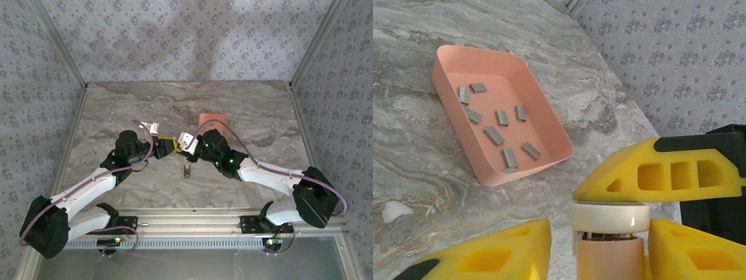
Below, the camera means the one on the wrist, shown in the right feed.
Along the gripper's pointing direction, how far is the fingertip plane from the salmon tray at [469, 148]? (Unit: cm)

18.6 centimeters or so.

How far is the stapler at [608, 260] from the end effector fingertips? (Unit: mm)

The fingertips are 15 millimeters from the stapler at [608, 260].

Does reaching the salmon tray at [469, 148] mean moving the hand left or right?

Left, that's it.

